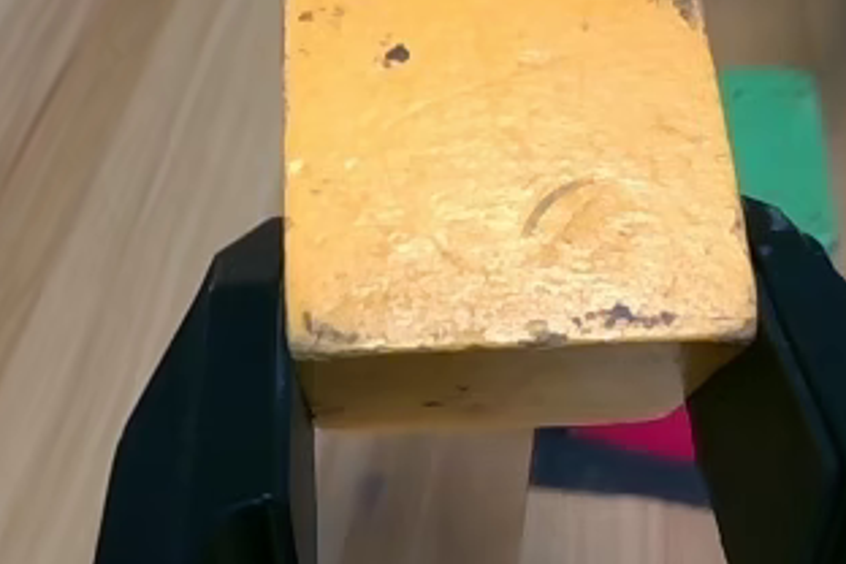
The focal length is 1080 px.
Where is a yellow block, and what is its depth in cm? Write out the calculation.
Pixel: (516, 245)
Edges: (286, 206), (733, 181)
Span in pixels = sqrt((733 - 286)**2 + (206 - 181)**2) = 448 px
True span ~ 3.9 cm
Depth = focal length * true span / span in pixels = 1080 * 3.9 / 448 = 9.4 cm
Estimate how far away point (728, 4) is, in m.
0.32
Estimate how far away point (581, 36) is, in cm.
10.0
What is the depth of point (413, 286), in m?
0.09
